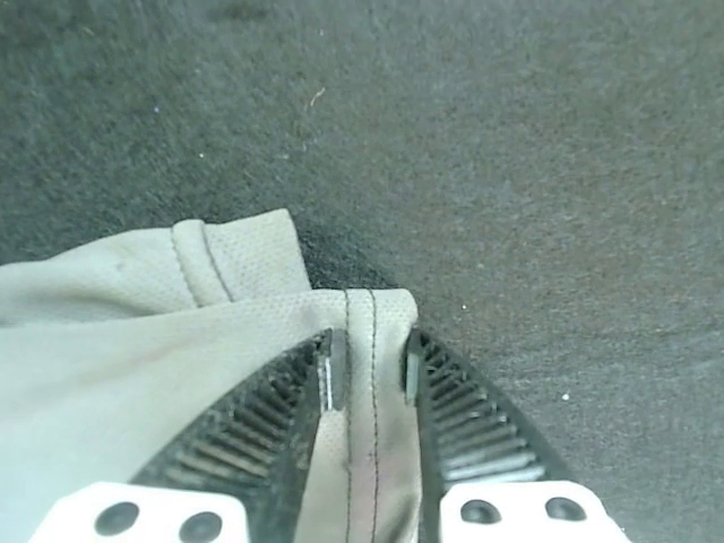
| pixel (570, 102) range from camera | 128 millimeters. |
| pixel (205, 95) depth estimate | 125 millimeters. |
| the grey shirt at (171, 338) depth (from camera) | 130 millimeters. |
